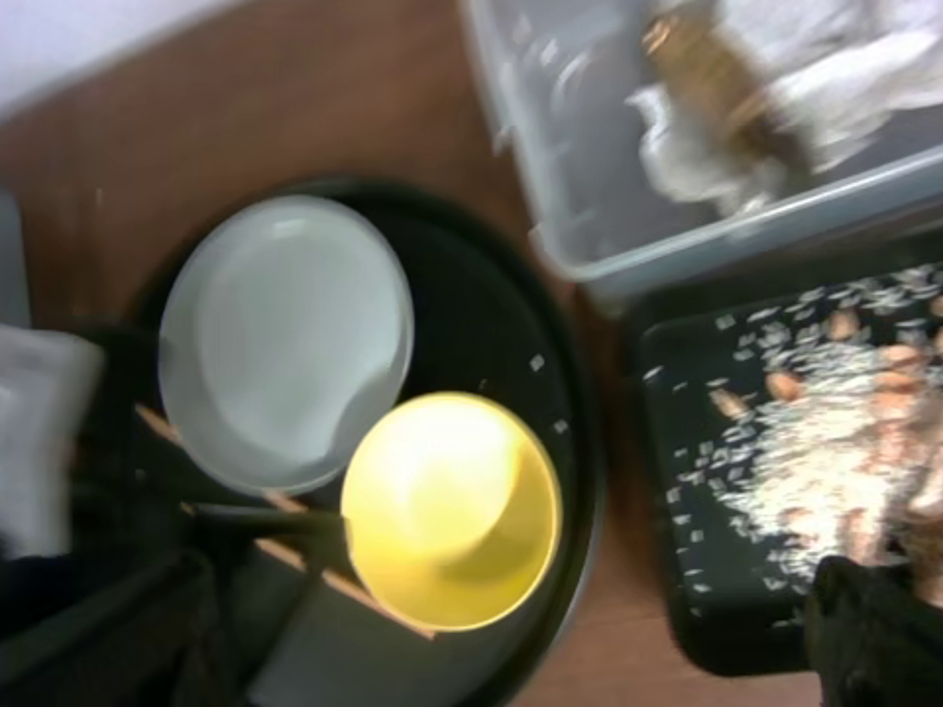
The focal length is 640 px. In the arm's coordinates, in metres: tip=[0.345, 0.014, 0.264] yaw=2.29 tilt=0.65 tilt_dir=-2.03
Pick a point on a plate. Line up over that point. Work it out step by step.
Plate: at (287, 334)
Spot straight below the gripper: (644, 497)
Offset right in the image ≈ -0.230 m
Offset up in the image ≈ 0.100 m
Image right, in the arm's axes = (cos(yaw), sin(yaw)) = (cos(2.29), sin(2.29)) = (-0.659, 0.752)
Image up, in the arm's axes = (-sin(yaw), cos(yaw)) = (-0.752, -0.659)
Move = offset right * image right + offset up * image up = -0.230 * (-0.659, 0.752) + 0.100 * (-0.752, -0.659) = (0.076, -0.239) m
New position = tip + move = (0.345, 0.014) + (0.076, -0.239) = (0.421, -0.225) m
Length of the move = sqrt(0.076^2 + (-0.239)^2) = 0.251 m
Lined up before the move (within 0.02 m)? 0.251 >= 0.02, so no
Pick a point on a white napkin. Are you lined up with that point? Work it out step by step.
White napkin: at (867, 81)
Spot straight below the gripper: (644, 497)
Offset right in the image ≈ 0.122 m
Offset up in the image ≈ 0.216 m
Image right, in the arm's axes = (cos(yaw), sin(yaw)) = (cos(2.29), sin(2.29)) = (-0.659, 0.752)
Image up, in the arm's axes = (-sin(yaw), cos(yaw)) = (-0.752, -0.659)
Move = offset right * image right + offset up * image up = 0.122 * (-0.659, 0.752) + 0.216 * (-0.752, -0.659) = (-0.243, -0.051) m
New position = tip + move = (0.345, 0.014) + (-0.243, -0.051) = (0.102, -0.037) m
Length of the move = sqrt((-0.243)^2 + (-0.051)^2) = 0.248 m
Lined up (within 0.02 m)? 0.248 >= 0.02, so no
